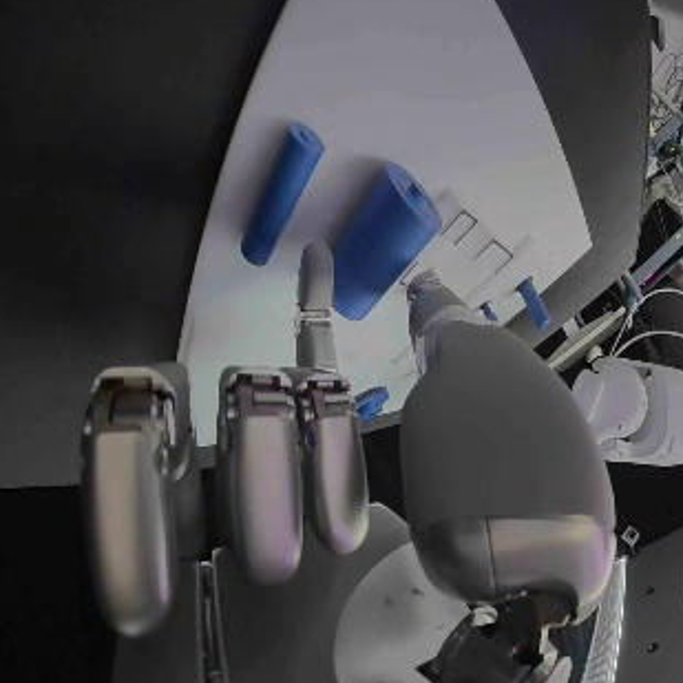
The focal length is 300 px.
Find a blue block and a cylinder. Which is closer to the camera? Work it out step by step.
Blue block: pixel (381, 235), depth ≈ 12.1 cm
Cylinder: pixel (281, 191), depth ≈ 9.9 cm
Comparison: 9.9 < 12.1
Answer: cylinder
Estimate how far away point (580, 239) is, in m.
0.28
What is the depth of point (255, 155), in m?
0.10
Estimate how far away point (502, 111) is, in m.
0.12
